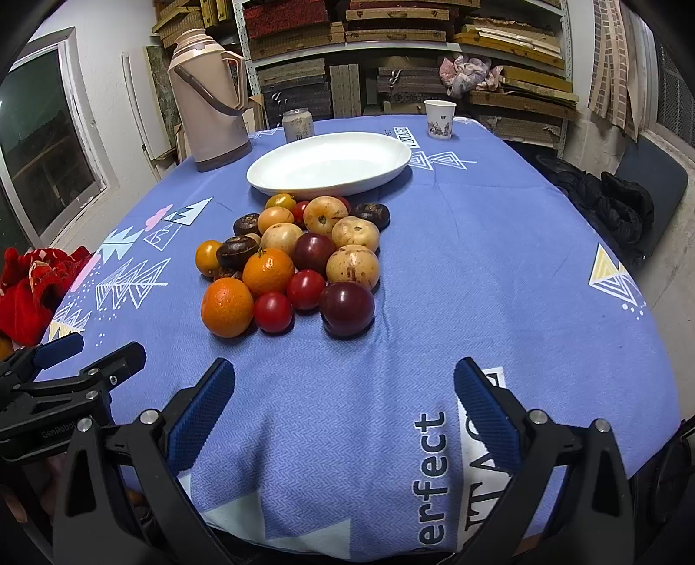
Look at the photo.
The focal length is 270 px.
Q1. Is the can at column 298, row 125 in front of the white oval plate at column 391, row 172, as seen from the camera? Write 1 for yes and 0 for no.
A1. 0

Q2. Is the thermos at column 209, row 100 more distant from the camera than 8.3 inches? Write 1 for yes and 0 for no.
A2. 1

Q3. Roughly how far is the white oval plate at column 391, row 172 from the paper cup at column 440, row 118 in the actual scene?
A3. ~12.0 inches

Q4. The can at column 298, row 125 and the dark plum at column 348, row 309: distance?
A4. Approximately 18.3 inches.

